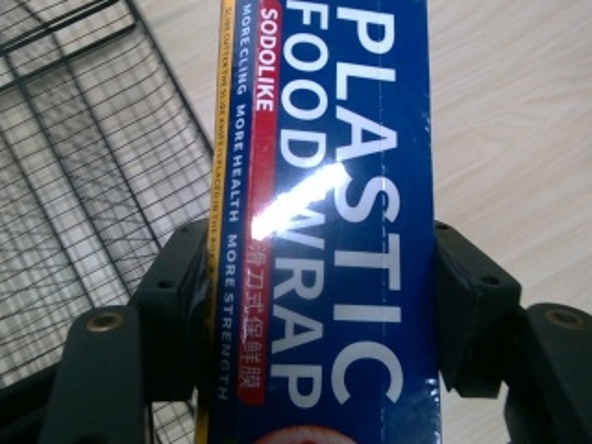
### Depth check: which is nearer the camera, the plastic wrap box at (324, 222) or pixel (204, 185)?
the plastic wrap box at (324, 222)

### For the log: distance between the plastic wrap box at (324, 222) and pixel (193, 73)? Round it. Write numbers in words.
twelve inches

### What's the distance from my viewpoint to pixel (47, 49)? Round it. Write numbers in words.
thirteen inches

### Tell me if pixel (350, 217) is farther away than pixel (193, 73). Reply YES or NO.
NO

